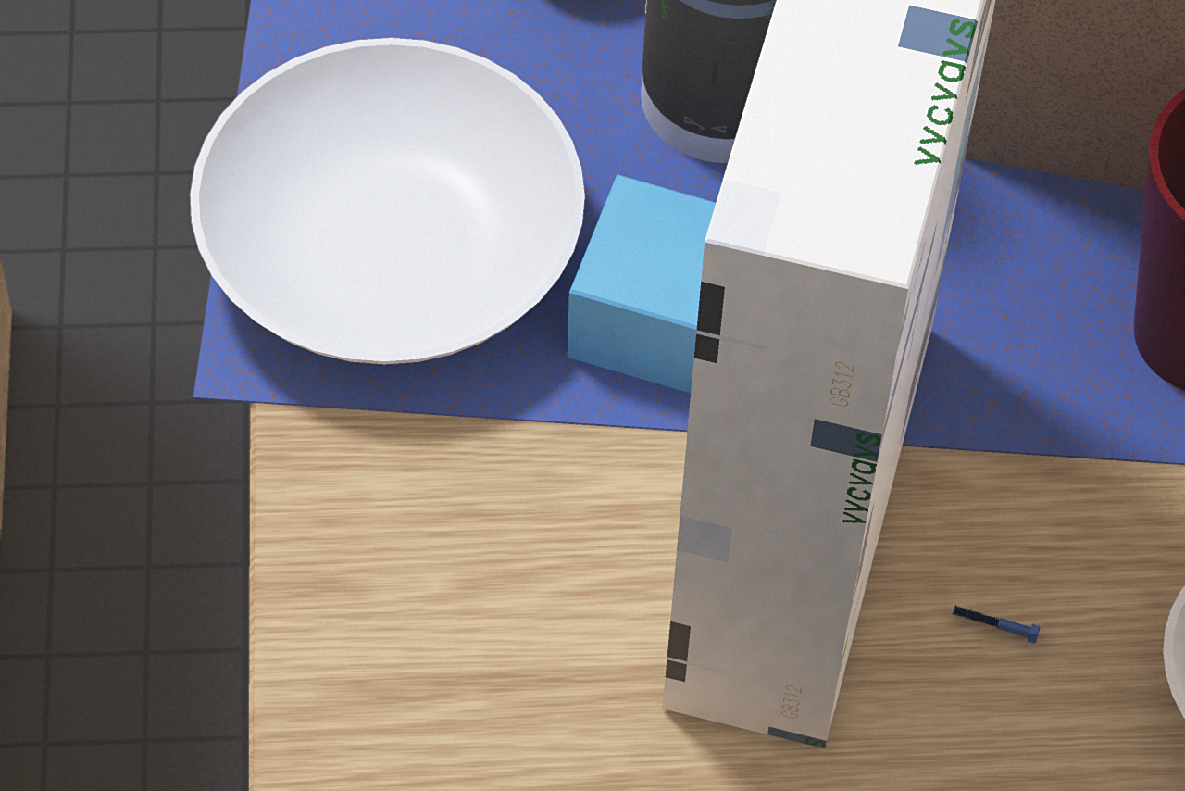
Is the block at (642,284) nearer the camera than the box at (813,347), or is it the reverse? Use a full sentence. Between the block at (642,284) and the box at (813,347), the lens is nearest to the box.
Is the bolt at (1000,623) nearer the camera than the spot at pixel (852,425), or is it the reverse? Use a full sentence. Between the bolt at (1000,623) and the spot at pixel (852,425), the lens is nearest to the spot at pixel (852,425).
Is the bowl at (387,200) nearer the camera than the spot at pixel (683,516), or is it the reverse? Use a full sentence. Between the bowl at (387,200) and the spot at pixel (683,516), the lens is nearest to the spot at pixel (683,516).
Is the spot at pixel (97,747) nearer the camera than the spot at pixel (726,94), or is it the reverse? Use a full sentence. Between the spot at pixel (97,747) and the spot at pixel (726,94), the lens is nearest to the spot at pixel (726,94).
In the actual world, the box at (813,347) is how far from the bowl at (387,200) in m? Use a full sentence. A straight line from the box at (813,347) to the bowl at (387,200) would be 0.34 m long.
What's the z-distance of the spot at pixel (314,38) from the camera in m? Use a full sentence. Relative to the camera, the spot at pixel (314,38) sits at a depth of 1.33 m.
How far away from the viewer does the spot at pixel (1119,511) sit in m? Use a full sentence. Along the camera's viewing axis, the spot at pixel (1119,511) is 1.23 m out.
